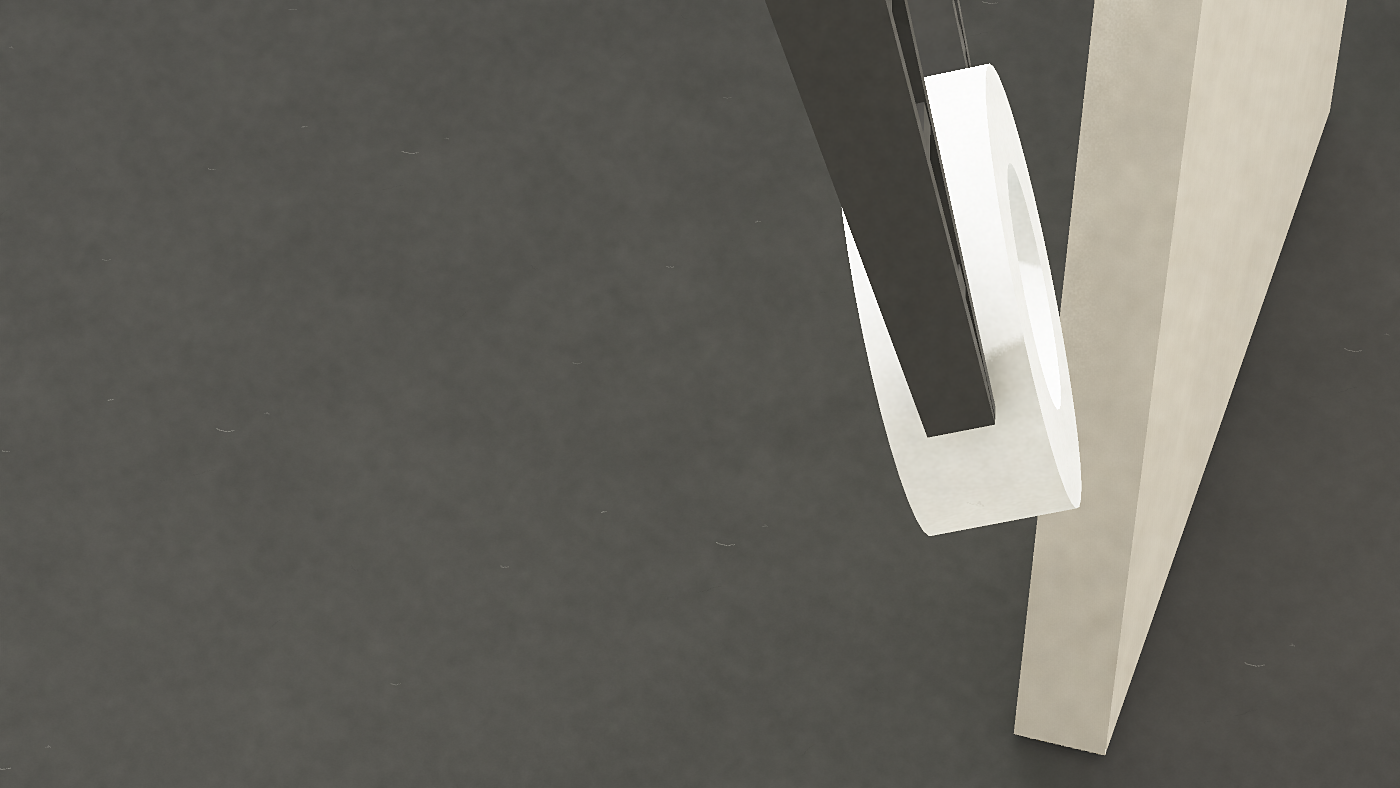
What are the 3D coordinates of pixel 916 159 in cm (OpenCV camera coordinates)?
(2.4, -2.6, 46.4)

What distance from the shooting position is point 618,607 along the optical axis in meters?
2.060

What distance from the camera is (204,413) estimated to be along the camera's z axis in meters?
2.172

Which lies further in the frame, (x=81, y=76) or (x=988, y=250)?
(x=81, y=76)

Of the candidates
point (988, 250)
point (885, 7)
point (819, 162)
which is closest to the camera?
point (885, 7)

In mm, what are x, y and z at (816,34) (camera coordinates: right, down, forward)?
(13, -39, 451)

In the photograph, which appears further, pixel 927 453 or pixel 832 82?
pixel 927 453

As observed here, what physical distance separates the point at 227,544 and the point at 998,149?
160.5 centimetres

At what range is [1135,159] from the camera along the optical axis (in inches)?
69.87

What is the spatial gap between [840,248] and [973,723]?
39.7 centimetres

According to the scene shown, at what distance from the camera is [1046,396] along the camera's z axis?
509 mm

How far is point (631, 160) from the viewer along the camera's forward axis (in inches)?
93.41

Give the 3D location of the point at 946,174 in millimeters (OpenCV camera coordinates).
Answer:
(30, -27, 500)

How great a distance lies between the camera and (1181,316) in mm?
1896

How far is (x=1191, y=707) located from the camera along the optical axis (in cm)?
201.6

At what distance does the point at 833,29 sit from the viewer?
45.1cm

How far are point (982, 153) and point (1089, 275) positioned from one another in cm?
132.6

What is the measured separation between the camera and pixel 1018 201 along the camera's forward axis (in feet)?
1.752

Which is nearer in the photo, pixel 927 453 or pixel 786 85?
pixel 927 453

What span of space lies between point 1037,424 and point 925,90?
0.156 feet

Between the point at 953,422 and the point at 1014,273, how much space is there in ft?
0.066

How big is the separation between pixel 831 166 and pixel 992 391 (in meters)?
0.046

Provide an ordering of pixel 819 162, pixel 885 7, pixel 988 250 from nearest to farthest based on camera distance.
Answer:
pixel 885 7 → pixel 988 250 → pixel 819 162
